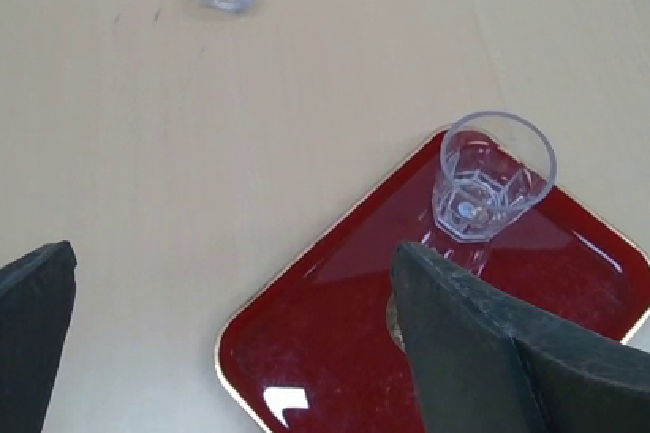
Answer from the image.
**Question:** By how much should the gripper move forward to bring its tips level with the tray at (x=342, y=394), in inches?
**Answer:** 2.0

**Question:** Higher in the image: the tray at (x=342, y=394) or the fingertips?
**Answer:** the fingertips

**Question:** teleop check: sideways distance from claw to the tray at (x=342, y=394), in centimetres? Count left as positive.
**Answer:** -5.5

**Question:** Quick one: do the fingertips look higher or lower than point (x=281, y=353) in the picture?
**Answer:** higher

